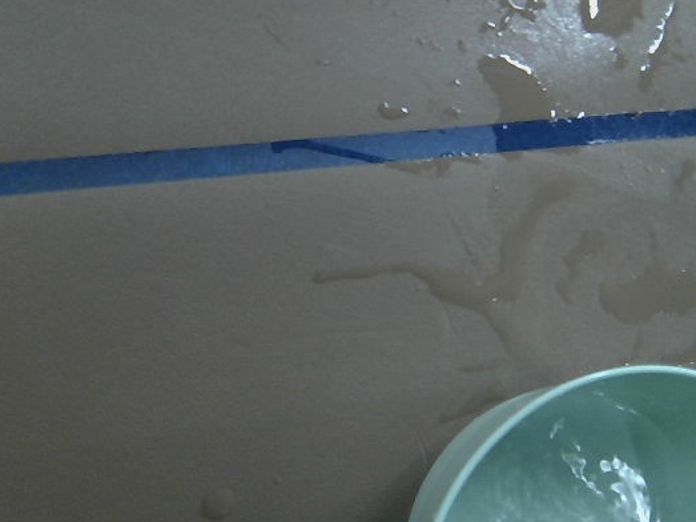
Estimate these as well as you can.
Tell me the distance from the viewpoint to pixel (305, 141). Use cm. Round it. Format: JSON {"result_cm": 20}
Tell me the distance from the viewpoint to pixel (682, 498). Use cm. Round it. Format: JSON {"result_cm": 19}
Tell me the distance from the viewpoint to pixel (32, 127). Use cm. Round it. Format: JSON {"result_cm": 19}
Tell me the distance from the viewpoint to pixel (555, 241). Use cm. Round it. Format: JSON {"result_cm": 21}
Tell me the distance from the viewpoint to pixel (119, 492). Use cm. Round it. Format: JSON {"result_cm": 18}
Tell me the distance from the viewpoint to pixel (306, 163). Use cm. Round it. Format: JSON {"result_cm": 20}
